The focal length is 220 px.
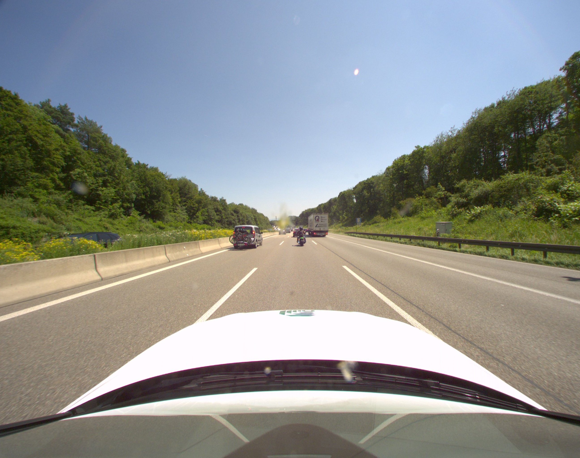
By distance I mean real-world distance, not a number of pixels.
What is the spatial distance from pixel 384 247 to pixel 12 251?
56.7ft

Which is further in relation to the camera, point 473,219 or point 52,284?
point 473,219

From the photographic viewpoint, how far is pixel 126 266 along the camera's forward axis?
7751 mm

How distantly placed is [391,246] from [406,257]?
21.1 feet

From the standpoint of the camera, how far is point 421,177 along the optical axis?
242 ft

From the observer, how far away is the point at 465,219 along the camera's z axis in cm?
1849

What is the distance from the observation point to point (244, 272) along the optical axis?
763 cm

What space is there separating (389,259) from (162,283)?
912cm

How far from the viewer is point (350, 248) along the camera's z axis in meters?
15.7

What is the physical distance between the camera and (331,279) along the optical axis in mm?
6187

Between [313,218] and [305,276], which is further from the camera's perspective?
[313,218]

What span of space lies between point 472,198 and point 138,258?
26.3m

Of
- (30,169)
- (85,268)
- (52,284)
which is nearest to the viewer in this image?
(52,284)

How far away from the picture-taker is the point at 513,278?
6107 millimetres

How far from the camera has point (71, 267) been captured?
5929 millimetres

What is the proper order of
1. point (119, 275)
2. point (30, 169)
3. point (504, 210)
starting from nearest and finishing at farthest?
point (119, 275)
point (504, 210)
point (30, 169)

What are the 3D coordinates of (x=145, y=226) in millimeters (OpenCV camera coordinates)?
(-31078, -286, 45334)

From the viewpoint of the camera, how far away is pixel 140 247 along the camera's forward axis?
10.2 m

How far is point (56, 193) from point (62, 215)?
293 inches

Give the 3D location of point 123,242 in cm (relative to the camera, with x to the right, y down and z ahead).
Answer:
(-754, 62, 960)

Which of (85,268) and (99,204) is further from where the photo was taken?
(99,204)

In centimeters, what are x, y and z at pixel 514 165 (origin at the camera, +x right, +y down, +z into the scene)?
(5050, -1407, 4963)

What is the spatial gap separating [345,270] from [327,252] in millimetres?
5602
